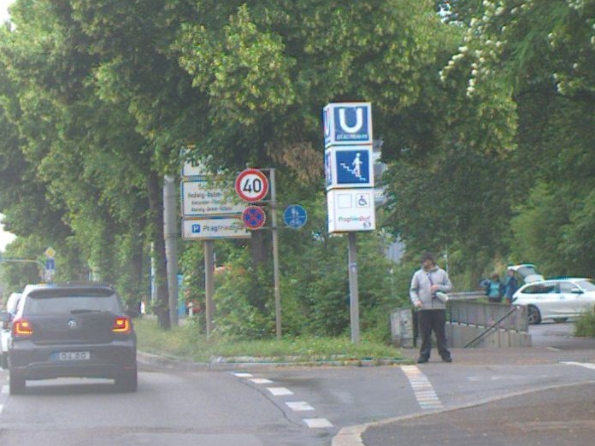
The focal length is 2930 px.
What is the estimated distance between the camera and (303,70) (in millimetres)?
52106

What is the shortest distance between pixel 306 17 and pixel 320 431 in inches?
966

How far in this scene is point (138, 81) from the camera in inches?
2498

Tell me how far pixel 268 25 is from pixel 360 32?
1.72 metres

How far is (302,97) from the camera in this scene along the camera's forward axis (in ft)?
170

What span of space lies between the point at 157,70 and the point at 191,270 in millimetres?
21268

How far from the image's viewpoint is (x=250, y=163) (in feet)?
199

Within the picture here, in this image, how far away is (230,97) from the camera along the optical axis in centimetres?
5575

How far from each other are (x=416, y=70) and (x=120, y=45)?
221 inches

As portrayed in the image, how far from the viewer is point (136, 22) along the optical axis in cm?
5361

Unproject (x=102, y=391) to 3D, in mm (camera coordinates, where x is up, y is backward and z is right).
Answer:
(-2098, -36663, -2449)

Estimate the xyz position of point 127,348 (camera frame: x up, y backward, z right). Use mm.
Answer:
(-1553, -36443, -2116)

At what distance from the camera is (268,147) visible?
5584 centimetres

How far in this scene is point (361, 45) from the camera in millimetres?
57597

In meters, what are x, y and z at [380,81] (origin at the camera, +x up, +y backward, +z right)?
(2.54, -53.22, 1.50)

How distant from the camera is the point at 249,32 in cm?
5339
